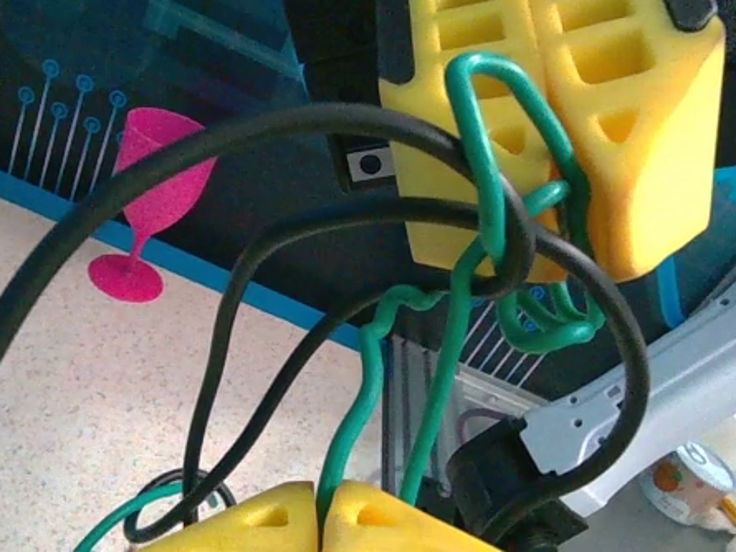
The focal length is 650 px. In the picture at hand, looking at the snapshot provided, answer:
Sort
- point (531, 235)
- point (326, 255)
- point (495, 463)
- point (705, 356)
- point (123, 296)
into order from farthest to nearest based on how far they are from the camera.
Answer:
point (326, 255), point (123, 296), point (495, 463), point (705, 356), point (531, 235)

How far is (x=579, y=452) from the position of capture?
41.4cm

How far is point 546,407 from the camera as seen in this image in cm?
44.7

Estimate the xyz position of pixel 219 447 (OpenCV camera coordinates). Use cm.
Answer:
(-12.1, 13.9, 51.0)

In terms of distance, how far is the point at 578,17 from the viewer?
10.7cm

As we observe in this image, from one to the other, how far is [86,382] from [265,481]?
0.539ft

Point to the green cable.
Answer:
(363, 389)

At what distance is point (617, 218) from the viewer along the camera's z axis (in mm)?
86

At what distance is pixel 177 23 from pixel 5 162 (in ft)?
0.854

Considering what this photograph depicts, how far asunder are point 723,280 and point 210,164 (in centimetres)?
55.7

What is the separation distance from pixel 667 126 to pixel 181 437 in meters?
0.478

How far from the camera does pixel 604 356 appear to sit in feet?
2.568

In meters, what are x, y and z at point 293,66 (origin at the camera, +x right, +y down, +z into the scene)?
(-0.073, -0.204, 0.626)

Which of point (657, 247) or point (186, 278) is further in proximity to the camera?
point (186, 278)

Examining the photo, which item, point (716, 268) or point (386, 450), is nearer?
point (386, 450)

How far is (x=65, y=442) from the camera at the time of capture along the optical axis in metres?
0.445

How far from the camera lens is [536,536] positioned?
0.415m

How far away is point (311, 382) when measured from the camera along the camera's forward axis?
24.92 inches
